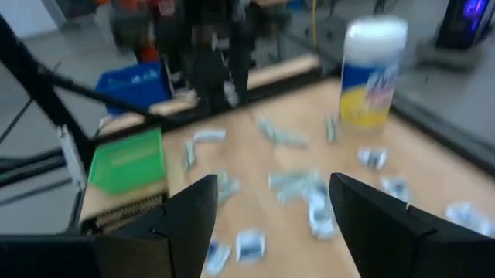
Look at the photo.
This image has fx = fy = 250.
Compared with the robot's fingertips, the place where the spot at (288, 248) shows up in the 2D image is lower.
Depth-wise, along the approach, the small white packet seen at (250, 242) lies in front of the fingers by 224 mm.
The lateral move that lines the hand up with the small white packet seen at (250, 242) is 9 mm to the left.
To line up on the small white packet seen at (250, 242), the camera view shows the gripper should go down.
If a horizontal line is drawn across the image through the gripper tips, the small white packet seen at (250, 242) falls below it.
